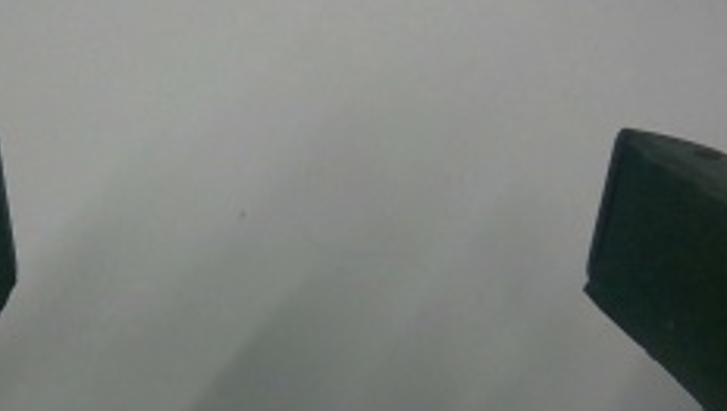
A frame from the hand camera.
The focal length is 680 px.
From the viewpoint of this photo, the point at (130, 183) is 0.145 meters away.
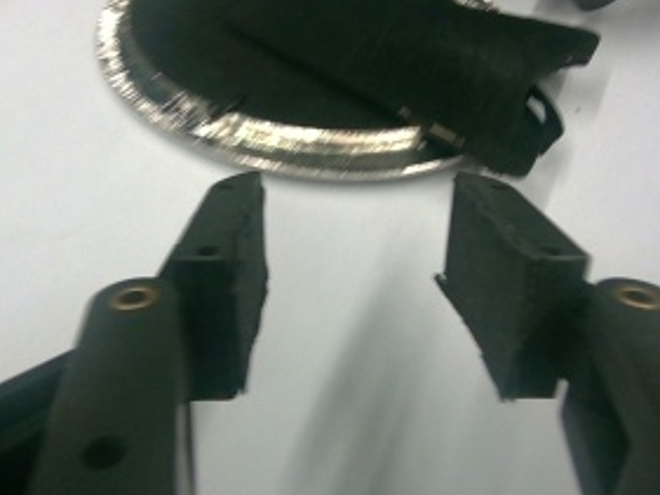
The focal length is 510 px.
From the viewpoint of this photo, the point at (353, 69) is 0.173 meters away.
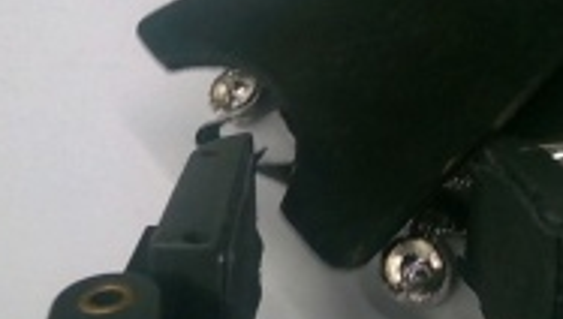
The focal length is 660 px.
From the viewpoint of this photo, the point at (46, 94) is 0.173 meters away.
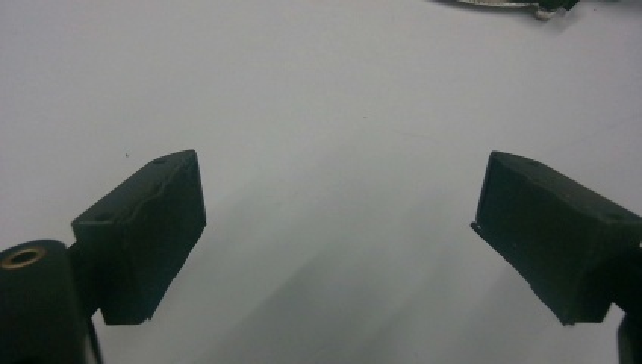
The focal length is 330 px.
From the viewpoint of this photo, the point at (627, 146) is 0.158 meters away.
